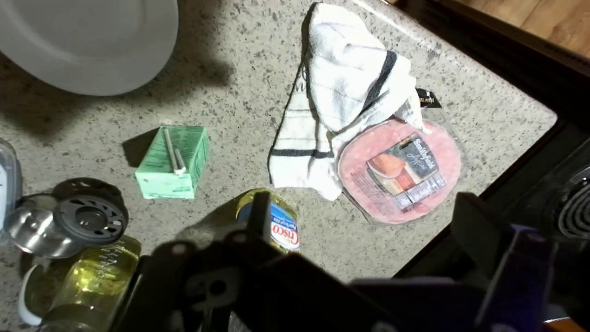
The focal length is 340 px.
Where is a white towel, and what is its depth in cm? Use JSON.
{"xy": [350, 69], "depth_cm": 40.0}
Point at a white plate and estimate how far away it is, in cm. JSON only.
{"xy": [92, 50], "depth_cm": 40.6}
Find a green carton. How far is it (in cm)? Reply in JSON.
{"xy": [172, 161], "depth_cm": 40.9}
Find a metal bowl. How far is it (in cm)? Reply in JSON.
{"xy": [39, 226], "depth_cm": 51.8}
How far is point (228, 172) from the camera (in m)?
0.532
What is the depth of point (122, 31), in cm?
39.7
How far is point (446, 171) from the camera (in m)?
0.527
